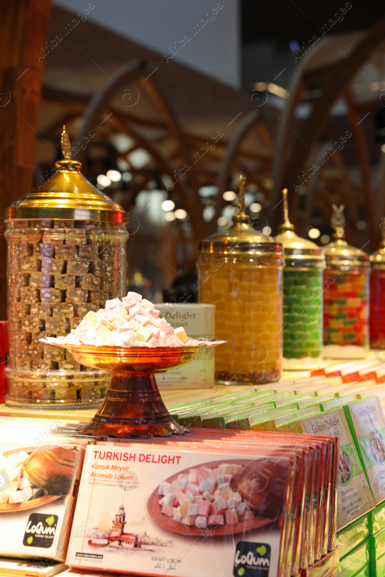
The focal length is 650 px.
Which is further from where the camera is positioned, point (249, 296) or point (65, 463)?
point (249, 296)

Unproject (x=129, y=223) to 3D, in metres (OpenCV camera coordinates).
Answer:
(-0.19, -0.20, 1.97)

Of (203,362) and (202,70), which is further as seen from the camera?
(202,70)

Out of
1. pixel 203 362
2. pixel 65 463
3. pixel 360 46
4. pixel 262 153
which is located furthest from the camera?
pixel 262 153

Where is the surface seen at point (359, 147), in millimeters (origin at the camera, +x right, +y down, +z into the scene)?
(2980, -2517, 11594)

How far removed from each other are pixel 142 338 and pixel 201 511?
1.29 feet

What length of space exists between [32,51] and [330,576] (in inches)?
101

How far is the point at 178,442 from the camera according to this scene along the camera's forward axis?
1361 mm

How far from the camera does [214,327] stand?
223cm

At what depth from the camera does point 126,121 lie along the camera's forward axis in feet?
39.1

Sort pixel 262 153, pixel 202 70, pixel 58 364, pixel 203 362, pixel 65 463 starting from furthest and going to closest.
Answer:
pixel 262 153 > pixel 202 70 > pixel 203 362 > pixel 58 364 > pixel 65 463

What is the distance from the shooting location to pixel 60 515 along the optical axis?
1281 millimetres

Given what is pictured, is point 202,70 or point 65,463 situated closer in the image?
point 65,463

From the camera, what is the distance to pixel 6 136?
3082 mm

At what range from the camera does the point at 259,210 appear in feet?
62.1

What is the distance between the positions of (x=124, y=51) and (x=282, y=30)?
8.12 m

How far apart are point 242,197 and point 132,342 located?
3.78 feet

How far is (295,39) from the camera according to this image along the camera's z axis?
16562 mm

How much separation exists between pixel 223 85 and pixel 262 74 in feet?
18.2

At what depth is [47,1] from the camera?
2979mm

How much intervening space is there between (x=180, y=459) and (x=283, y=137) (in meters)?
7.70

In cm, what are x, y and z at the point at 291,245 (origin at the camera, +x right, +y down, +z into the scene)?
(41, -18, 268)

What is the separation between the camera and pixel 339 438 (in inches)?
64.3
